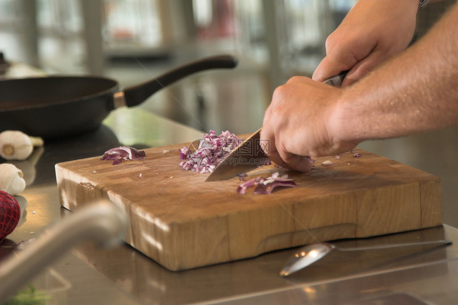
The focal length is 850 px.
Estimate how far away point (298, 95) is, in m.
0.927
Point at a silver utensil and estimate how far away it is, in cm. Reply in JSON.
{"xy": [326, 248], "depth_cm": 83.8}
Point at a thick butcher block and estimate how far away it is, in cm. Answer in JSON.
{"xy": [250, 219], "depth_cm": 87.3}
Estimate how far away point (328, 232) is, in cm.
90.9
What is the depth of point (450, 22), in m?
0.772
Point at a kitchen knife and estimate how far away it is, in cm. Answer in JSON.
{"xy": [252, 149], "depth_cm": 100.1}
